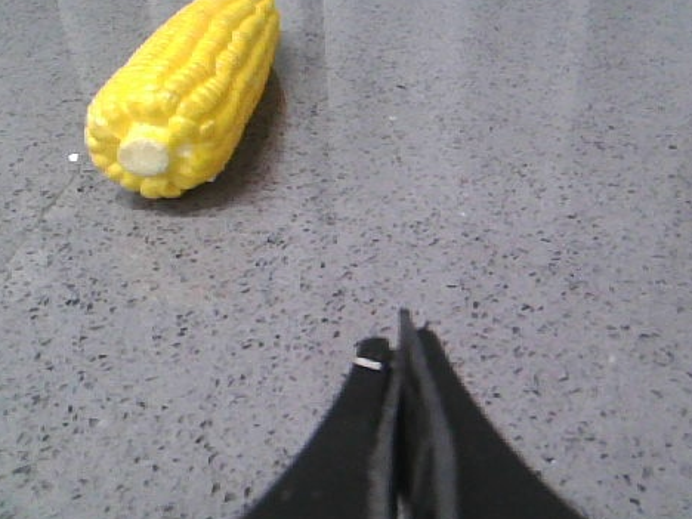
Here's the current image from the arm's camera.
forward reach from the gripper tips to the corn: 0.14 meters
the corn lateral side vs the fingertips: left
